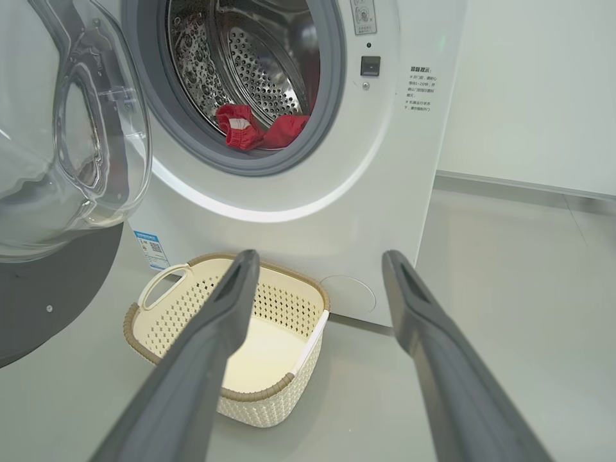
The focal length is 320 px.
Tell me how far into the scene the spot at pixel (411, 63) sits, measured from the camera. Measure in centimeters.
34.8 cm
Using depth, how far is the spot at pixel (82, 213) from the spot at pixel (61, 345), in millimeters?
489 mm
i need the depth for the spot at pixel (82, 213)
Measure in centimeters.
27.3 cm
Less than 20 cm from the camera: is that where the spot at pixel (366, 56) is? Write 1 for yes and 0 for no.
0
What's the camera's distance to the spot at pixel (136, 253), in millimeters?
833 mm
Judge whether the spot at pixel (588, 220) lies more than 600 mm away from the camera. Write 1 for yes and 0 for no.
1
